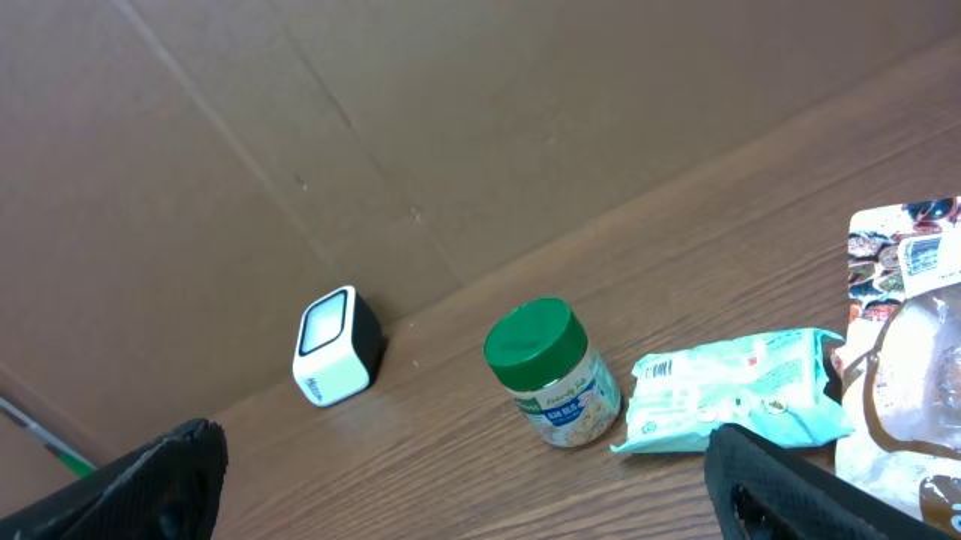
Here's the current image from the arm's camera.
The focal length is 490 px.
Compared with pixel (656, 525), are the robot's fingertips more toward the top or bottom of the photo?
top
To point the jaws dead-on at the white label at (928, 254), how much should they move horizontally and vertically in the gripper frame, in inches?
8.9 in to the right; 0.9 in down
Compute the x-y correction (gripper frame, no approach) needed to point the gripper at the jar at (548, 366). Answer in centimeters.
4.3 cm to the right; 10.7 cm down
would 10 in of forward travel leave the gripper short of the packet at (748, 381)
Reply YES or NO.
NO
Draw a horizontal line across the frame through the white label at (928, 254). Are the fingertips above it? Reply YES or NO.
NO
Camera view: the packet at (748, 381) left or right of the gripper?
right
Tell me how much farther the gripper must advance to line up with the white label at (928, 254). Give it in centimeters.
about 15.4 cm
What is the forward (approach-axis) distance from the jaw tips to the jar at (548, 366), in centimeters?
about 17.4 cm
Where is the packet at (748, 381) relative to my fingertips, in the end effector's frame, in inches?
5.9 in to the right; 3.9 in down; 5.8 in forward
